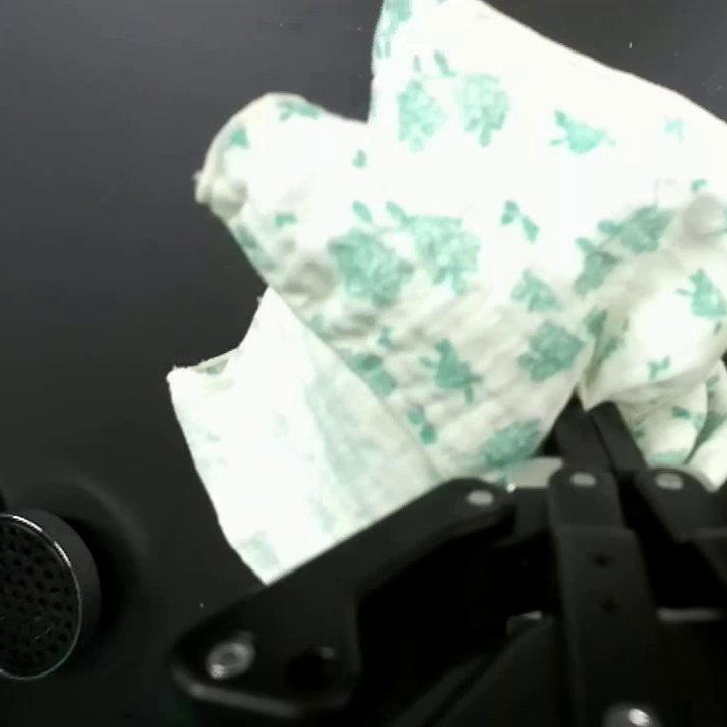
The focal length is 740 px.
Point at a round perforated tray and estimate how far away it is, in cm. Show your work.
Pixel: (13, 596)
Edges: (16, 514), (27, 679)
Size in the image = √((27 − 16)² + (679 − 514)²) = 165 px
True size ≈ 9.0 cm
Distance from the camera = focal length × true size ÷ size in the image = 740 × 9.0 ÷ 165 = 40.4 cm
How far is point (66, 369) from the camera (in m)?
0.410
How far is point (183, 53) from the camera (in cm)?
37.2
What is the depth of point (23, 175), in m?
0.404
